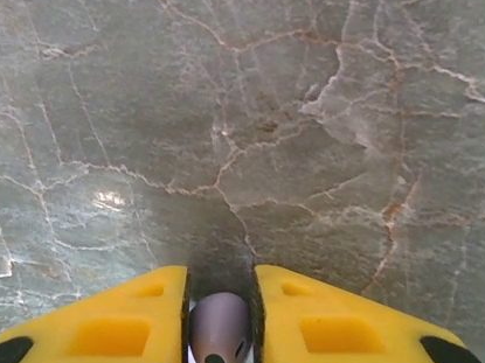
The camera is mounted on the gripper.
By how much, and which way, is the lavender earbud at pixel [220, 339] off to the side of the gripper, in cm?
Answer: left 0.1 cm
